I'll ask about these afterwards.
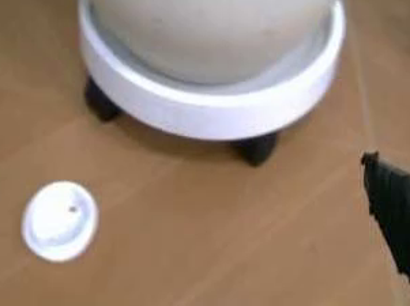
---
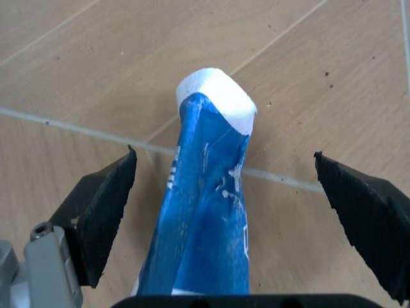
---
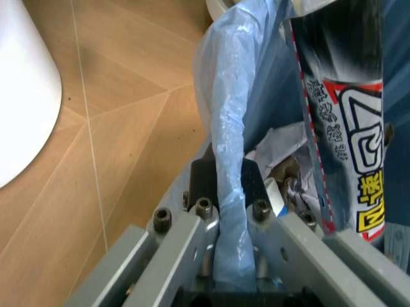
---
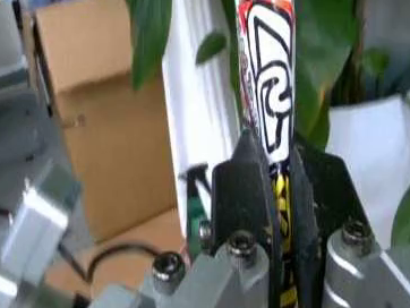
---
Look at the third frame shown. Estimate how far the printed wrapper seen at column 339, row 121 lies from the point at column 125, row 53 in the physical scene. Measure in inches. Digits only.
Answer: 22.2
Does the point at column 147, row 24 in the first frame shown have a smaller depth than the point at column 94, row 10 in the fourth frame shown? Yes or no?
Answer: Yes.
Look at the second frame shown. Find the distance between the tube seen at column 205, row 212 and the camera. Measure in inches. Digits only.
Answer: 4.8
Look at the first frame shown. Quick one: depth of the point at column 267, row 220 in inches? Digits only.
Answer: 23.8
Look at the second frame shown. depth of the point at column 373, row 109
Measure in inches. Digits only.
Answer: 6.7
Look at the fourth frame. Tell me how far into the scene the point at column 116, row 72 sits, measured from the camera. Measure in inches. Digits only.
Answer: 40.7
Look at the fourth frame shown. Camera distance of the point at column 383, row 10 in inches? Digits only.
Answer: 37.0
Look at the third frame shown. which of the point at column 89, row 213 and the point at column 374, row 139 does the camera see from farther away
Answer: point at column 89, row 213
